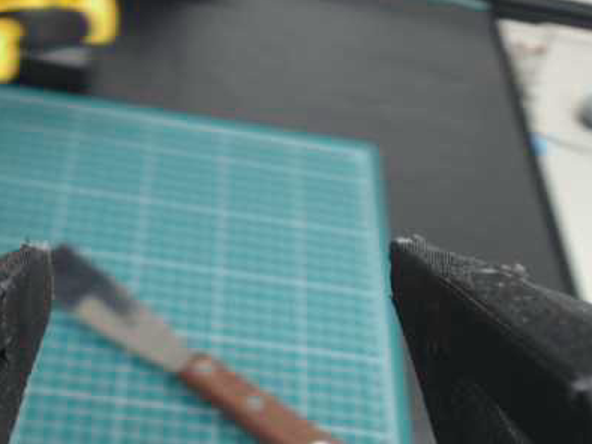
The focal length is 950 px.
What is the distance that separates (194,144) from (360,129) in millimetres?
135

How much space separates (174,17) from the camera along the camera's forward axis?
765mm

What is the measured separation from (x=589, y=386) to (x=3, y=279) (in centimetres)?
8.1

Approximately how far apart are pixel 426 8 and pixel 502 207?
252 millimetres

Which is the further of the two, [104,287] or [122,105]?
[122,105]

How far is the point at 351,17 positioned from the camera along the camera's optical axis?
32.53 inches

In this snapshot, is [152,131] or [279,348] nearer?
[279,348]

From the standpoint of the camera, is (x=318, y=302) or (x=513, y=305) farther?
(x=318, y=302)

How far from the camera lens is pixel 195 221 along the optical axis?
601 mm

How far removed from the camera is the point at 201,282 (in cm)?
56.8

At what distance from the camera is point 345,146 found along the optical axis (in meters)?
0.693

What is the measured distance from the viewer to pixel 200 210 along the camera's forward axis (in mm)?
608

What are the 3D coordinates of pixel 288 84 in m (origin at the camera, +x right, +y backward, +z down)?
(-0.006, -0.737, -0.106)

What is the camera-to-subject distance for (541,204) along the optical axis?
70.5cm

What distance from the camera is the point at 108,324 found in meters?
0.529

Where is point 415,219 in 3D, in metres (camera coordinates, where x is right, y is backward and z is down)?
(0.082, -0.662, -0.002)

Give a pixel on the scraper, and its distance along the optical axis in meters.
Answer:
[191,368], 0.515 meters
